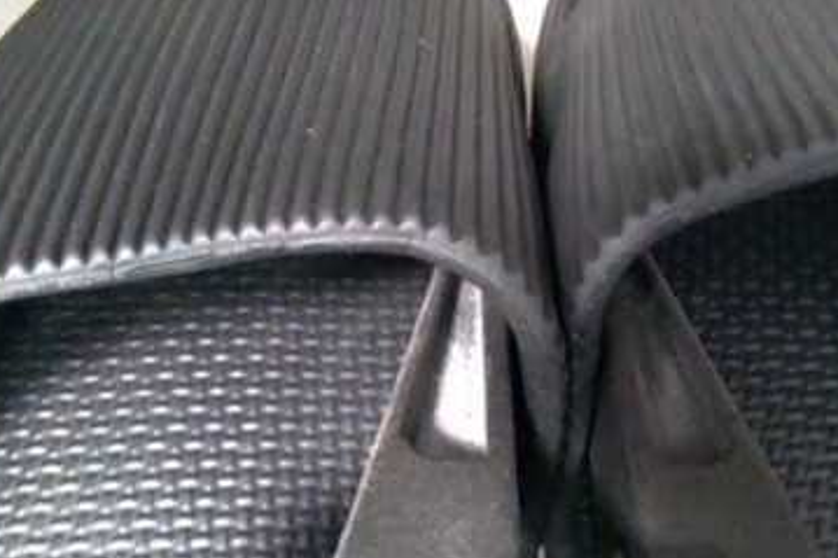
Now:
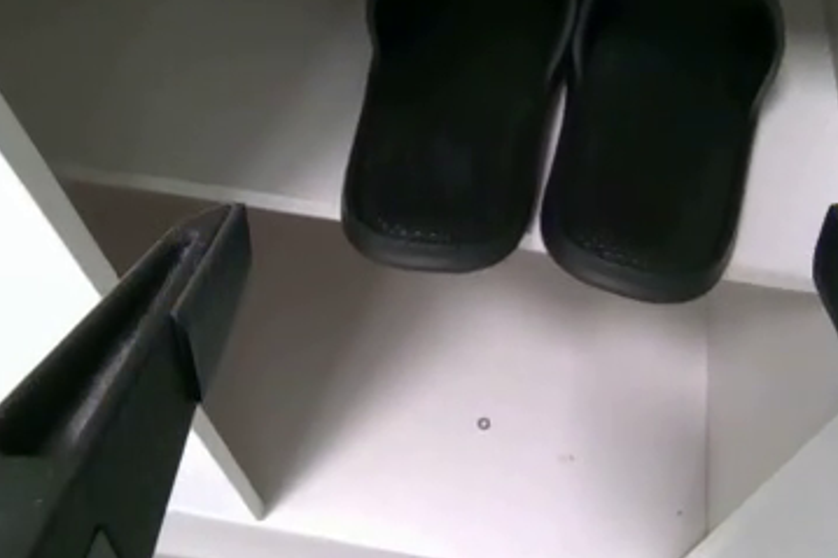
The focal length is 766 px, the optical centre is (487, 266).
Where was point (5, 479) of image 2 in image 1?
on the gripper
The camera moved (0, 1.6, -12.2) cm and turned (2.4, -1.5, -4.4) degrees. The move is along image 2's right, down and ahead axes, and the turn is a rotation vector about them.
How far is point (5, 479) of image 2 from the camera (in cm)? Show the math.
Match in image 1: it moves with the camera, so can't triangulate
Depth: about 7.0 cm
